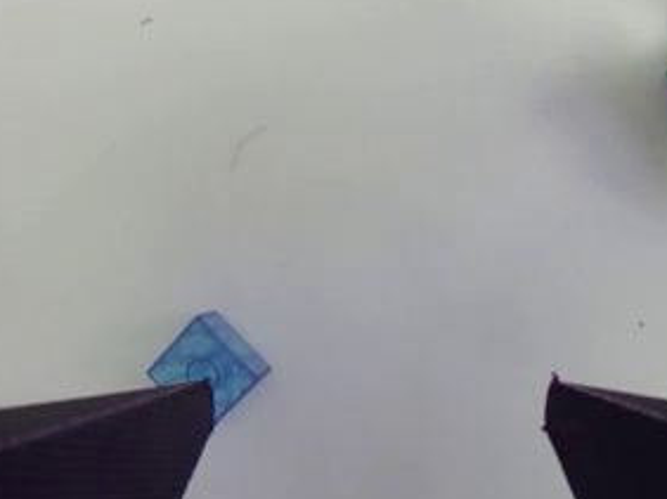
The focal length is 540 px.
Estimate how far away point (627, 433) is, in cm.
7.8
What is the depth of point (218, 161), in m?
0.199
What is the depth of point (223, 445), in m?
0.199
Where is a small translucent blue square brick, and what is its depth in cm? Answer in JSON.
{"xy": [206, 355], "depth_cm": 17.8}
